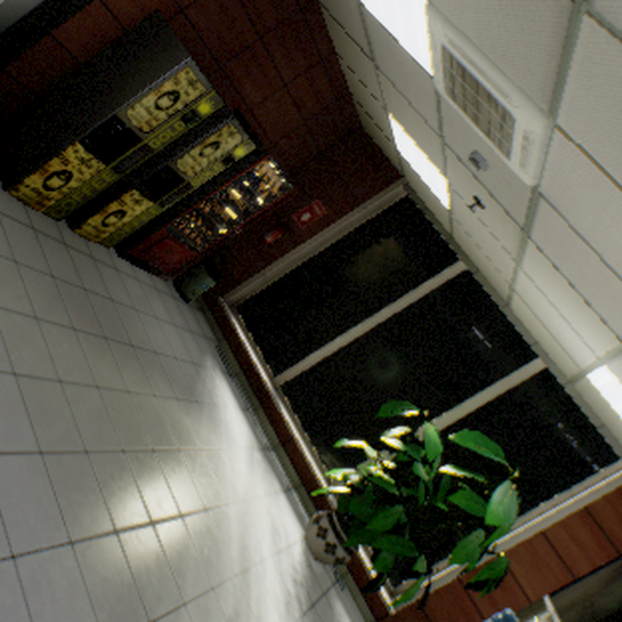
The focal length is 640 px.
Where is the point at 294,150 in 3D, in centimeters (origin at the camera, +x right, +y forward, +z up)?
(-24, 852, 219)

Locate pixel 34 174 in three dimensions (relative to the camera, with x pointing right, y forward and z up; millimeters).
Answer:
(-2301, 4921, 1121)

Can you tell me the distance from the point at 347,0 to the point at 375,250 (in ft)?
13.5

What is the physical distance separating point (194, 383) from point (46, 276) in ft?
7.92

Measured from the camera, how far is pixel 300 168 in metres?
9.03

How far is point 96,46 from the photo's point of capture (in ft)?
16.4

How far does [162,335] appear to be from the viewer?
6.79m

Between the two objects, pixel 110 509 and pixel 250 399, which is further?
pixel 250 399

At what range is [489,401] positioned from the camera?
826 cm

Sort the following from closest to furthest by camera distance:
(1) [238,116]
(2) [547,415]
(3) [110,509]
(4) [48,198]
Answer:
(3) [110,509] < (4) [48,198] < (1) [238,116] < (2) [547,415]

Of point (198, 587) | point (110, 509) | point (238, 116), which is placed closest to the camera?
point (110, 509)

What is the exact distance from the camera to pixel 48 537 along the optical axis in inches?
133

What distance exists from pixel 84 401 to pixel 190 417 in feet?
6.19

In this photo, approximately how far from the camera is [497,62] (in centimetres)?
343

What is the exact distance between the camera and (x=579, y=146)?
337cm

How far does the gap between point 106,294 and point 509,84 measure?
401 cm

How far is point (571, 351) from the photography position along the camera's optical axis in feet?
22.3

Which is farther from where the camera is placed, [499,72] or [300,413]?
[300,413]

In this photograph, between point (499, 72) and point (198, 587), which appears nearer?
point (499, 72)

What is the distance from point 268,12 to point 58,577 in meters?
4.98

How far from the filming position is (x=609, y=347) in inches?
216

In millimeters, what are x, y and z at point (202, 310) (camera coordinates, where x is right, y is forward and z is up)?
(-1545, 8962, 46)

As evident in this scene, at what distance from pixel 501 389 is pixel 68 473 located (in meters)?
5.62
